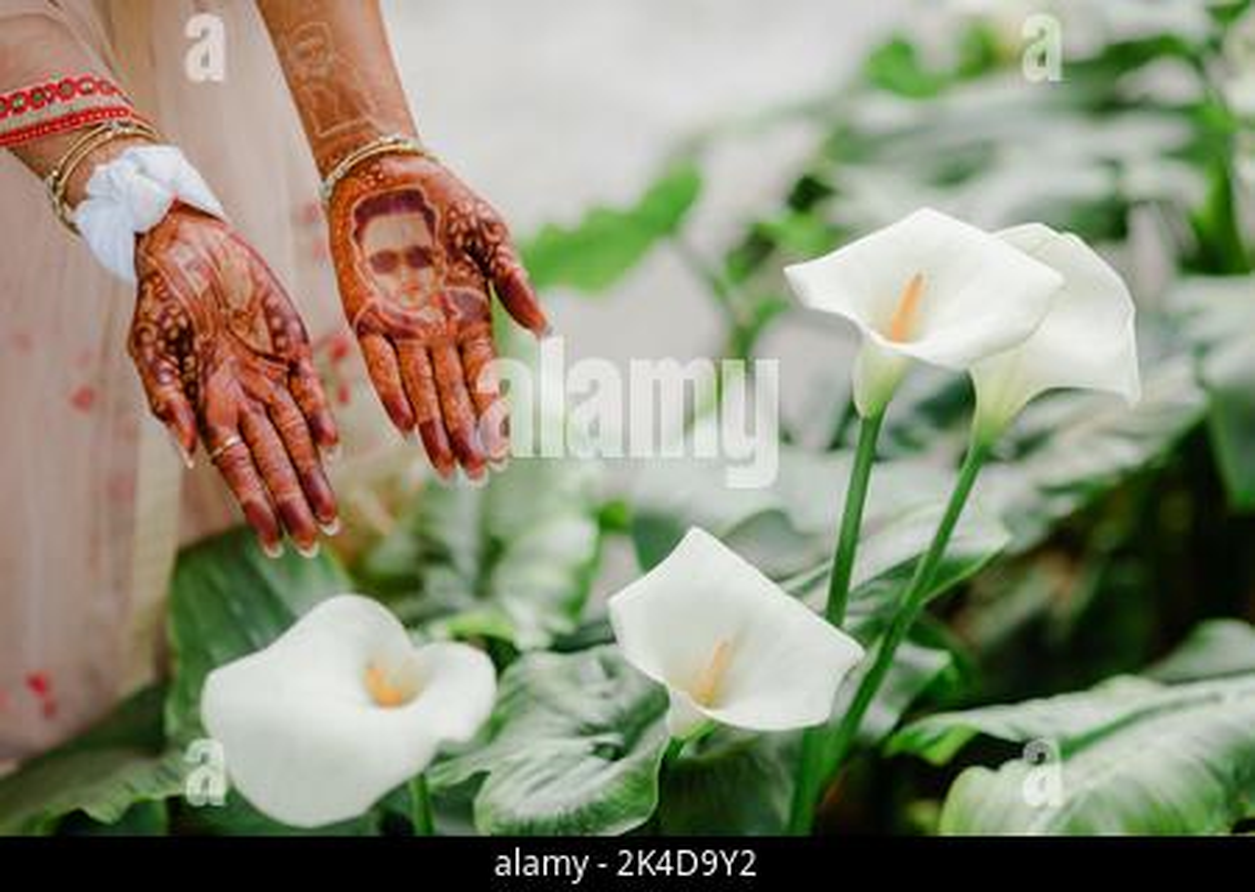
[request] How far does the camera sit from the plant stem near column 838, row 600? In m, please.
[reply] Approximately 1.260m.
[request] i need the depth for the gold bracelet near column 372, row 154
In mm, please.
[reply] Looks like 1240mm.
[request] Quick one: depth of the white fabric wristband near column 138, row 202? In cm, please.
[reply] I'd say 120.6cm.
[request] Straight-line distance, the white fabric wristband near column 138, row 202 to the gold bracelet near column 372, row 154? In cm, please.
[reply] It comes to 11.2cm.
